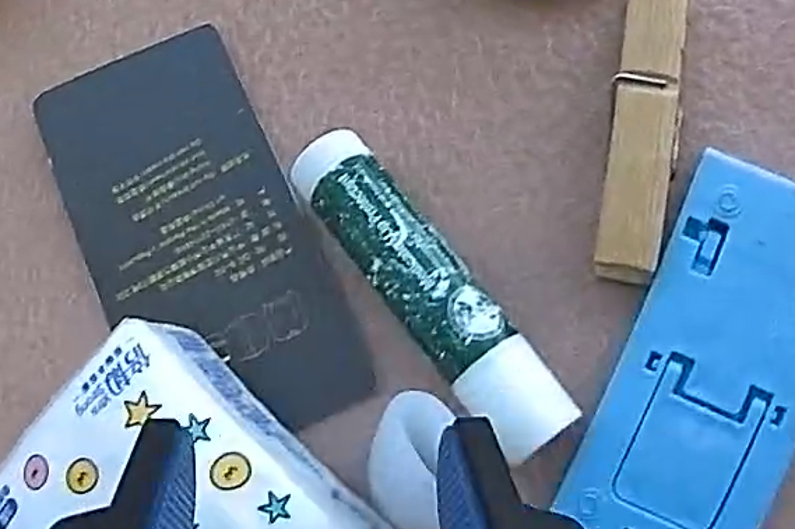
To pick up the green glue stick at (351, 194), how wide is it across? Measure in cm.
1.5
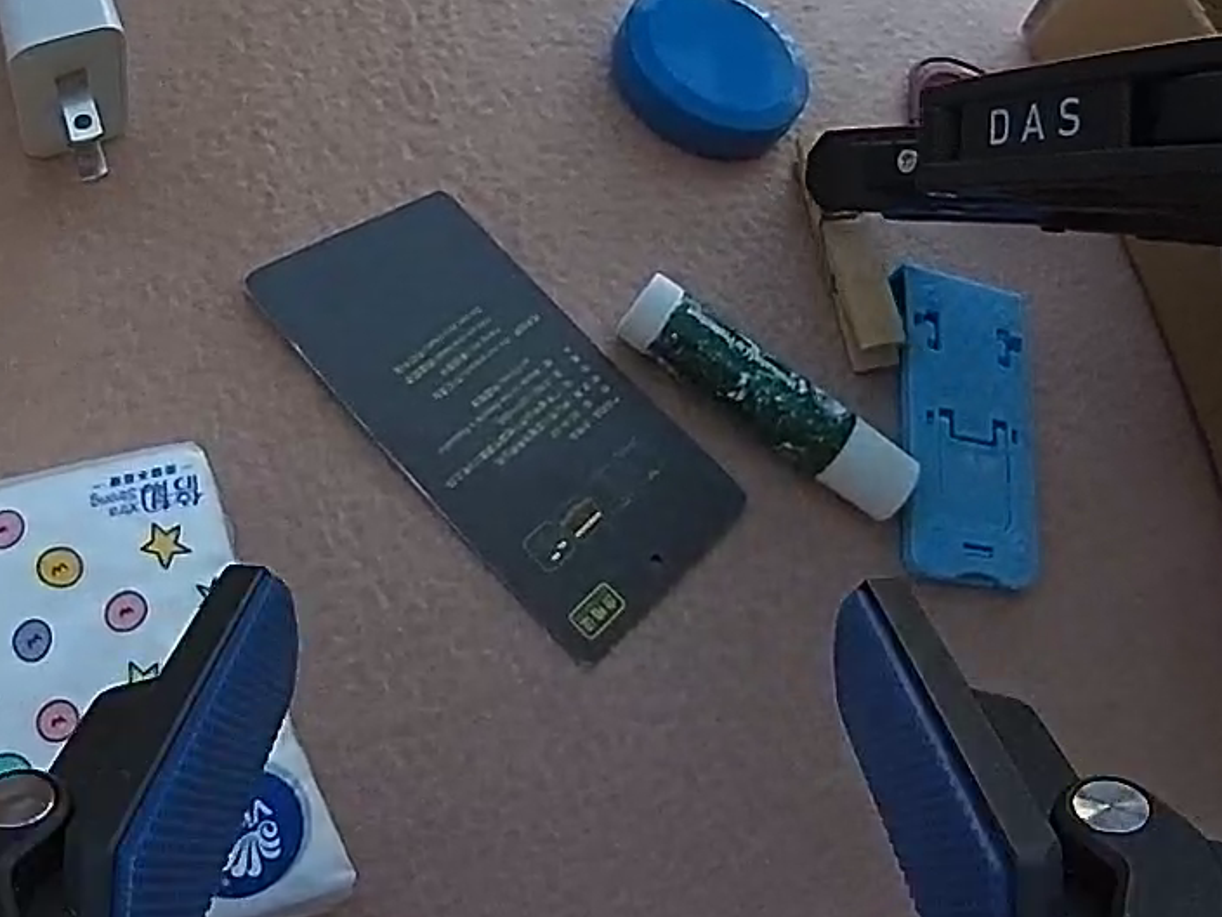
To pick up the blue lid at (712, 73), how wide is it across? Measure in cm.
4.8
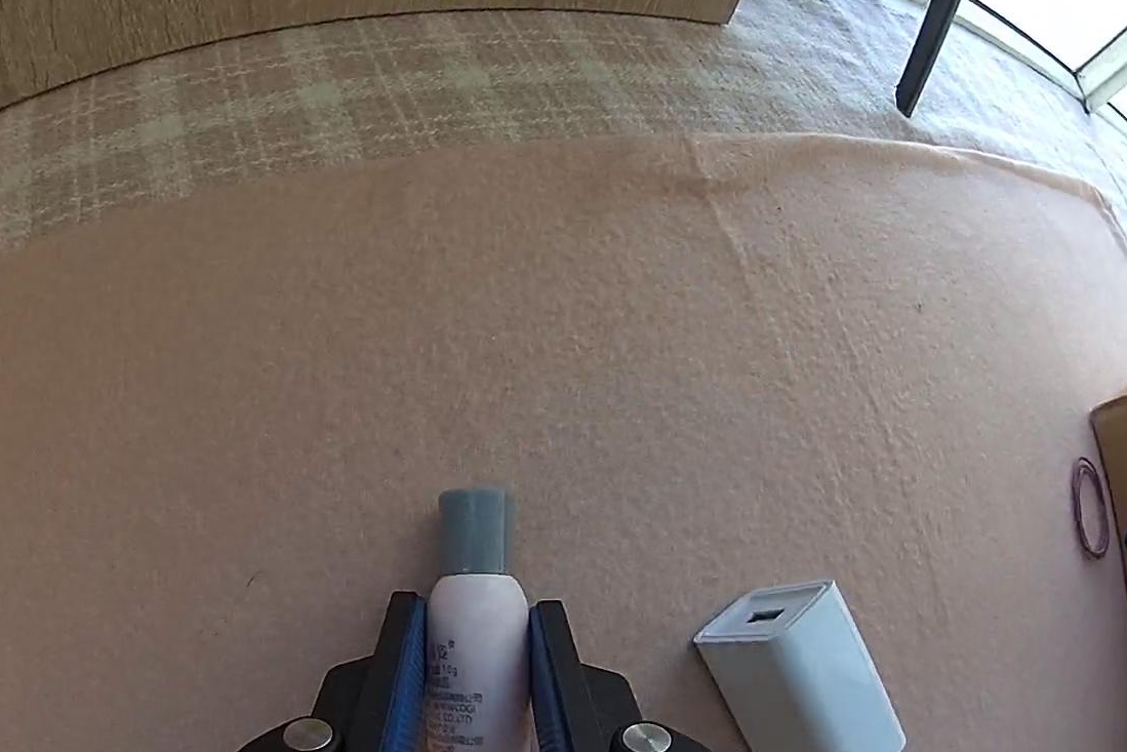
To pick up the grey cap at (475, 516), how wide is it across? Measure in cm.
1.3
